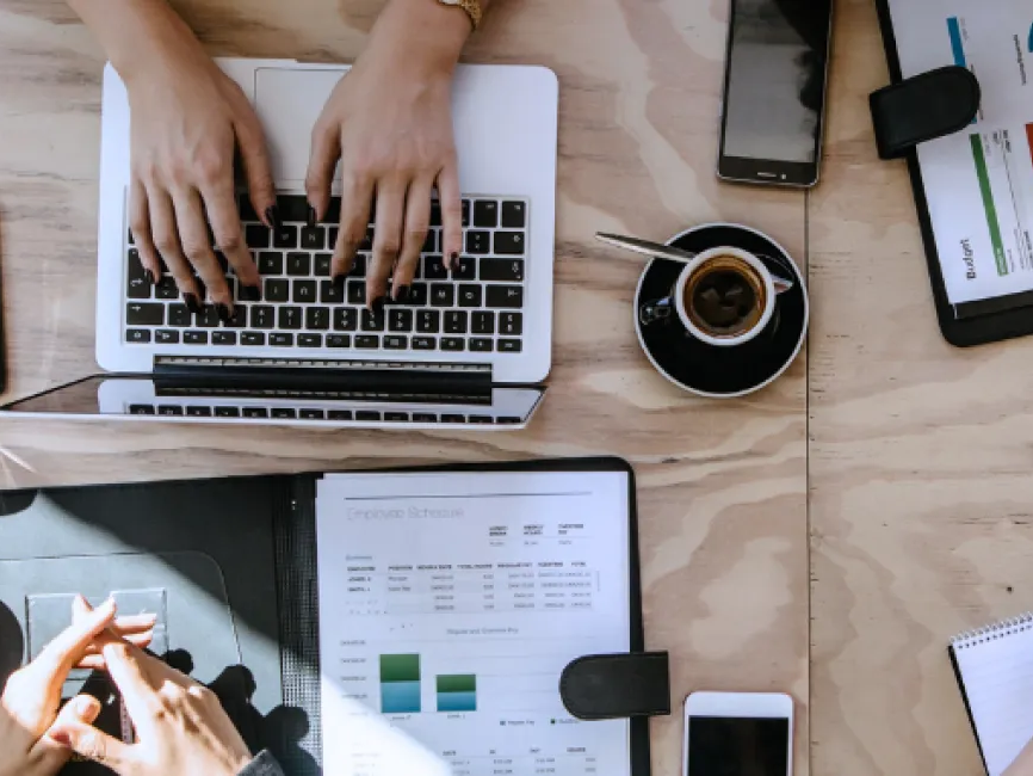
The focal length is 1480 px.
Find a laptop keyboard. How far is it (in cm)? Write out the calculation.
Pixel: (341, 306)
Opposite edges: (123, 306), (524, 279)
Size in the image = √((524 - 123)² + (306 - 279)²) = 402 px
Physical size ≈ 27.0 cm
Distance from the camera = focal length × physical size / size in the image = 1480 × 27.0 / 402 = 99.4 cm
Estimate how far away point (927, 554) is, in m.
1.019
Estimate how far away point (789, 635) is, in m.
1.014
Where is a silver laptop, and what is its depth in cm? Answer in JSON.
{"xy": [323, 320], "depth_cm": 99.4}
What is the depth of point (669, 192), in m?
1.023
